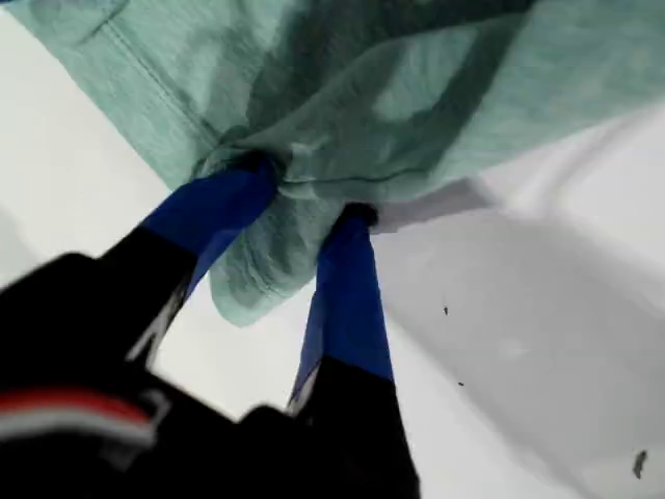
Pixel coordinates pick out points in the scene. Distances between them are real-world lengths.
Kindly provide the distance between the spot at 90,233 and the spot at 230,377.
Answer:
The direct distance between the spot at 90,233 and the spot at 230,377 works out to 9.5 cm.
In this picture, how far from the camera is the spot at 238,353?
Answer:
From the lens, the spot at 238,353 is about 23.6 cm away.
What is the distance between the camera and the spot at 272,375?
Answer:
The depth of the spot at 272,375 is 23.4 cm.
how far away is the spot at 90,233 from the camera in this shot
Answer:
The depth of the spot at 90,233 is 24.0 cm.
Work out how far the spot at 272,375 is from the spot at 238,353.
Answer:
The spot at 238,353 lies at a distance from the spot at 272,375 of about 1.9 cm.
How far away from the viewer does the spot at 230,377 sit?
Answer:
The camera's distance to the spot at 230,377 comes out to 24.8 cm.
